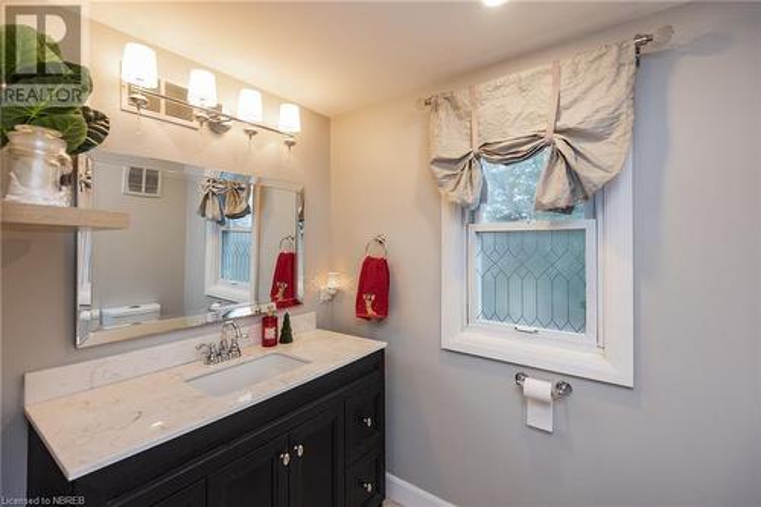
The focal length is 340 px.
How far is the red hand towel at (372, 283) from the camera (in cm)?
197.9
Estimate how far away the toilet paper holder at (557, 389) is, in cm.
147.8
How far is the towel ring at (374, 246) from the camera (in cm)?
209.3
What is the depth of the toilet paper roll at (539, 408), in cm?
151.3
